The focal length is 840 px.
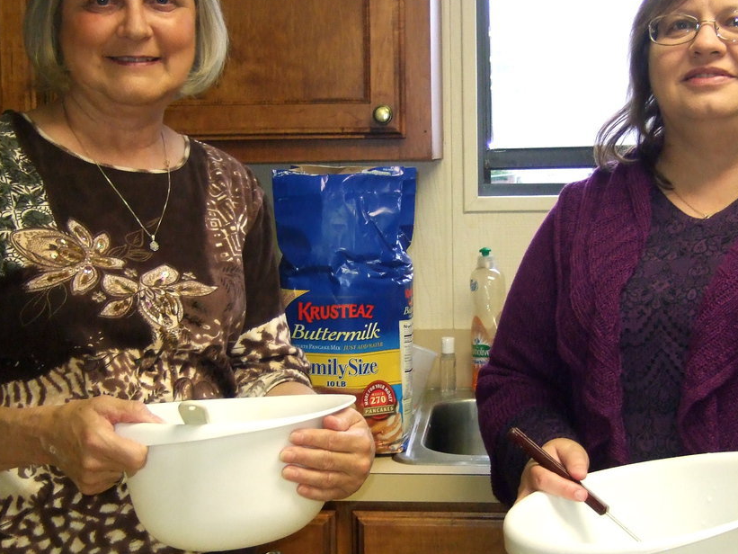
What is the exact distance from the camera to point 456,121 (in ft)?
5.90

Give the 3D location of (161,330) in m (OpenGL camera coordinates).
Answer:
(-0.23, -0.06, -0.95)

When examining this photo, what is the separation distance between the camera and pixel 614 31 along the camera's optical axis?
185 cm

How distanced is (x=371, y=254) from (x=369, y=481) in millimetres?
356

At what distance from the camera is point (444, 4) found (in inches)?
70.3

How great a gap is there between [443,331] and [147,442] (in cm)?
112

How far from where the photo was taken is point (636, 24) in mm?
1035

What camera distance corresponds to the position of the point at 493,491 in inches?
44.5

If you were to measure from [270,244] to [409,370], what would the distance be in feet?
1.34

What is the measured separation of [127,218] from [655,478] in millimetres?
639

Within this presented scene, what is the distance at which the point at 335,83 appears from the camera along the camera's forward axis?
143cm

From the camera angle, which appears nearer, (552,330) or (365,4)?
(552,330)

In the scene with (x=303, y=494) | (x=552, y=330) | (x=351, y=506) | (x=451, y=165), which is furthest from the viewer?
(x=451, y=165)

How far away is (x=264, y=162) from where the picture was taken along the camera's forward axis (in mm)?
1511

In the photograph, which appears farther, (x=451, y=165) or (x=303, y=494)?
(x=451, y=165)

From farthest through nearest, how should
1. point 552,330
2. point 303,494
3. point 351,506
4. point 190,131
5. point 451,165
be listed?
1. point 451,165
2. point 190,131
3. point 351,506
4. point 552,330
5. point 303,494

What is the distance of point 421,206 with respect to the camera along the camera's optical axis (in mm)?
1796

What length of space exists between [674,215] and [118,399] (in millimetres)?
654

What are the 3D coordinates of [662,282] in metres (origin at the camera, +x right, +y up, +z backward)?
(0.33, -0.01, -0.93)

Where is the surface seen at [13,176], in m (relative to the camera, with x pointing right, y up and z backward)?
(-0.38, 0.11, -0.94)

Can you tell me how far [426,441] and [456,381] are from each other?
31 cm

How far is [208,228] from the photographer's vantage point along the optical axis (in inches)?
40.6
